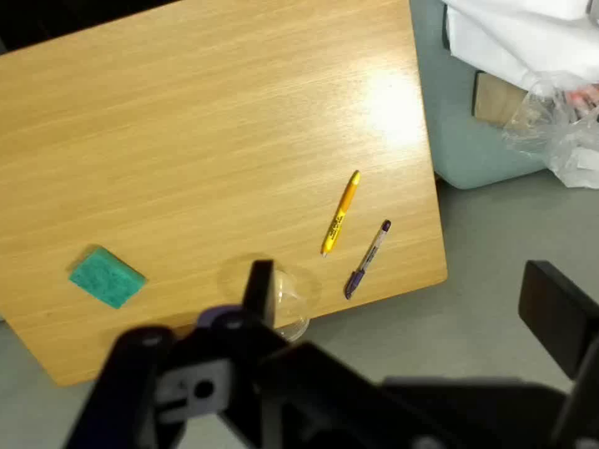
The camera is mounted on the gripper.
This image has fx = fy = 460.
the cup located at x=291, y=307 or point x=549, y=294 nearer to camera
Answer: point x=549, y=294
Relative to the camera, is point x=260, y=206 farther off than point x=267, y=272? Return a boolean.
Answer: true
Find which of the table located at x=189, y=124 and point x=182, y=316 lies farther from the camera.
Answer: point x=182, y=316
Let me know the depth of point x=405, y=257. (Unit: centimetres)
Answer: 69.1
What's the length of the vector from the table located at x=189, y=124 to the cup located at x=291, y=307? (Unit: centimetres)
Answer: 32.2
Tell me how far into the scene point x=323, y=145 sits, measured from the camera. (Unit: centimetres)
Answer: 58.3
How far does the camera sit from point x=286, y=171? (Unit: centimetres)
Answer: 59.7
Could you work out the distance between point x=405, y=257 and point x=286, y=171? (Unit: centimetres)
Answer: 23.4
